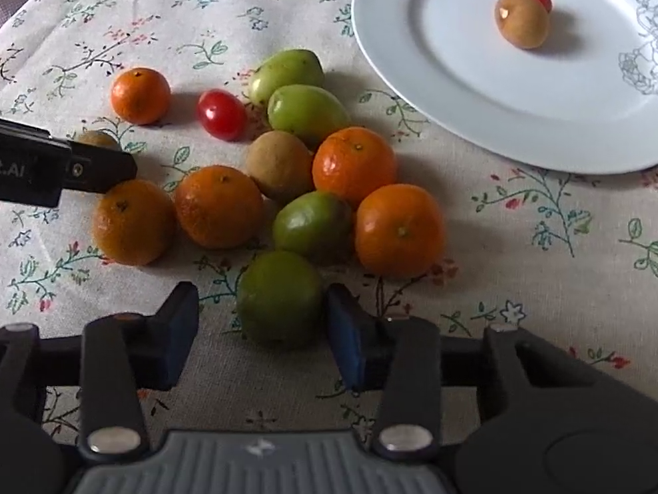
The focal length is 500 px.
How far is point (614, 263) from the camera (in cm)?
15.2
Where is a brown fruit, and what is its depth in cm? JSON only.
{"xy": [523, 19], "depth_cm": 21.0}
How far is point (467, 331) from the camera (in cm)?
15.3
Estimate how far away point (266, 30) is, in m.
0.269
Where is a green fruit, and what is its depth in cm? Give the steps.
Pixel: (278, 290)
Edges: (277, 347), (283, 251)
Apparent span = √((283 − 277)² + (347 − 251)²) = 96 px
Physical span ≈ 3.1 cm
Distance = focal length × physical span ÷ apparent span = 500 × 3.1 ÷ 96 = 16.1 cm
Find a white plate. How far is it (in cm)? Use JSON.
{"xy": [615, 91], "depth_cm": 19.4}
